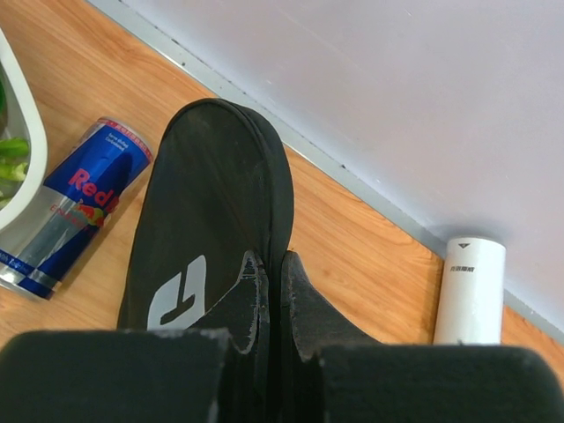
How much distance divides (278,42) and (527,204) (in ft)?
0.967

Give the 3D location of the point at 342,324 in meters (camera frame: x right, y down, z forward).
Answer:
(0.013, 0.024, 0.080)

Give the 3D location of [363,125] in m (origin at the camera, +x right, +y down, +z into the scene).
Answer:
(0.082, -0.087, 0.387)

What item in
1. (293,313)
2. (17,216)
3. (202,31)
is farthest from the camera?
(202,31)

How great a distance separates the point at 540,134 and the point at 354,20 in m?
0.177

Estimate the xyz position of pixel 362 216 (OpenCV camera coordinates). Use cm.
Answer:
(9.2, 0.6, 43.5)

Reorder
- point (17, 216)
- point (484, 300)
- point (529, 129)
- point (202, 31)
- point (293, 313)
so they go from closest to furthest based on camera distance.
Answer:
point (293, 313)
point (17, 216)
point (529, 129)
point (202, 31)
point (484, 300)

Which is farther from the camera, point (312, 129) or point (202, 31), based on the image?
point (312, 129)

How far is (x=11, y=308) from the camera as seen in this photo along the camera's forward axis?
0.269 metres

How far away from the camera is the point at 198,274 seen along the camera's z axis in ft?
0.625

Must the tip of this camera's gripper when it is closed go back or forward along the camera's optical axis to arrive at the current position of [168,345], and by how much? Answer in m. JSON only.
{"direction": "back", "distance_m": 0.116}

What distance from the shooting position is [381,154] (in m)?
0.414

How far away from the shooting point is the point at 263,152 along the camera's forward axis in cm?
15.8

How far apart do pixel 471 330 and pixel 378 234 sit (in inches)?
5.52

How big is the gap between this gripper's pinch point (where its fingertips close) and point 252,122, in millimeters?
62

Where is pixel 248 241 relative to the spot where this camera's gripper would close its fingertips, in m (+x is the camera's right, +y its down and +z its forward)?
(-0.011, -0.007, 0.007)

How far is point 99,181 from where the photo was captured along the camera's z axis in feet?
0.879

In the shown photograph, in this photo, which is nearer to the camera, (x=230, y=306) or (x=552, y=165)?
(x=230, y=306)

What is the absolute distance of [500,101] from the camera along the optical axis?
0.983 feet

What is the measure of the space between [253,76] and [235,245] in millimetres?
272

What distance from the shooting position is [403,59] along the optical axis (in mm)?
304

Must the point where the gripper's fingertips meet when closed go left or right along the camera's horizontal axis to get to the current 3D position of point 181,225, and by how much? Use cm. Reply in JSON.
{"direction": "left", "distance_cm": 5.3}

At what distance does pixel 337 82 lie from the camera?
35.1cm

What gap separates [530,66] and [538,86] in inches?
0.76

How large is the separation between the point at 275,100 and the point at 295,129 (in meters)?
0.042

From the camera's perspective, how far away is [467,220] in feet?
1.474

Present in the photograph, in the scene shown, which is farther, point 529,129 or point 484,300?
point 484,300
